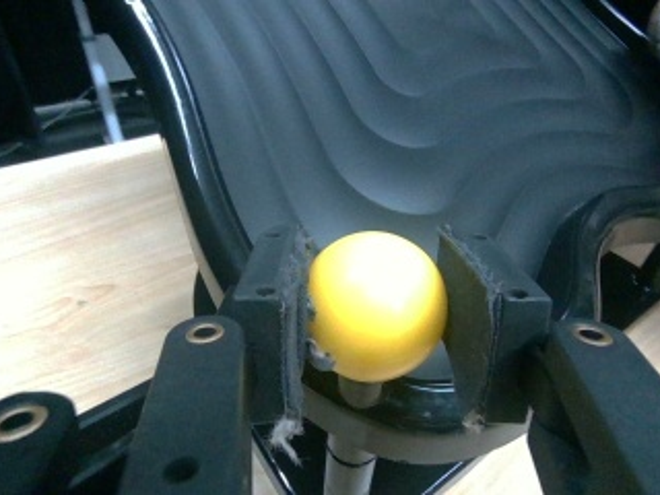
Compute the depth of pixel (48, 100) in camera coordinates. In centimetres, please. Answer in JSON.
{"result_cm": 169.6}
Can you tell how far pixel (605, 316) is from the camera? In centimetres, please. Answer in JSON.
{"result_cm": 26.5}
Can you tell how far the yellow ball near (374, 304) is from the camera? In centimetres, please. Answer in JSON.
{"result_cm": 8.6}
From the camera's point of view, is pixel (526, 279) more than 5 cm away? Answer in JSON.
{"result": true}
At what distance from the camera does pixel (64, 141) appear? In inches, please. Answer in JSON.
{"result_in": 63.1}
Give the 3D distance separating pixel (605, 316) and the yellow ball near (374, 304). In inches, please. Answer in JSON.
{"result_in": 9.4}
